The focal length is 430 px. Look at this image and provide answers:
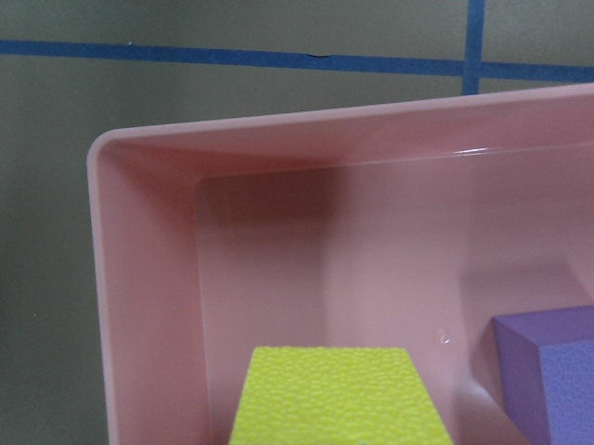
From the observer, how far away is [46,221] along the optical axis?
0.981 ft

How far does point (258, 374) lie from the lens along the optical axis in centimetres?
13.5

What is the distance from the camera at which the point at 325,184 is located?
0.273 metres

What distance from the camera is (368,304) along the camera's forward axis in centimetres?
27.1

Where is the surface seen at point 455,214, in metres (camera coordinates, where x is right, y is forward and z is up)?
(0.098, 0.265, 0.004)

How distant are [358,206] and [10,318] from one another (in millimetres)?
257

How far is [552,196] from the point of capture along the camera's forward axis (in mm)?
258

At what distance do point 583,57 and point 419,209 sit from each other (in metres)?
0.134

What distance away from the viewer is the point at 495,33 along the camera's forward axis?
263mm

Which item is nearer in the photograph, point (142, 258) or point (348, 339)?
point (142, 258)

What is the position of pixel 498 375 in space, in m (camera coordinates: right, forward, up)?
(0.124, 0.263, -0.095)

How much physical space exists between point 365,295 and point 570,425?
0.122m

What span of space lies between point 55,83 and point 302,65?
173 millimetres

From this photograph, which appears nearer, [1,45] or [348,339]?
[348,339]

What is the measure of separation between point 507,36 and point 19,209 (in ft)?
1.128

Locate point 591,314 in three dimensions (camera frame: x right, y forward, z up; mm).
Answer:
(166, 240, -53)

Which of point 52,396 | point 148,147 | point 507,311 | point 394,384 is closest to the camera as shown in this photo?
point 394,384

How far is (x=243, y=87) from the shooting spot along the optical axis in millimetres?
282

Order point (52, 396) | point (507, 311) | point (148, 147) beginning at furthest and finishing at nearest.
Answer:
point (52, 396) > point (507, 311) > point (148, 147)

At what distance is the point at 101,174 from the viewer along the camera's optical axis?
0.192 m

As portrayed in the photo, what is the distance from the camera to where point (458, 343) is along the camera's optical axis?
265 millimetres

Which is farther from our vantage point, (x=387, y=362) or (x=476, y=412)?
(x=476, y=412)

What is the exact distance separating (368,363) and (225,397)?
17.5 centimetres
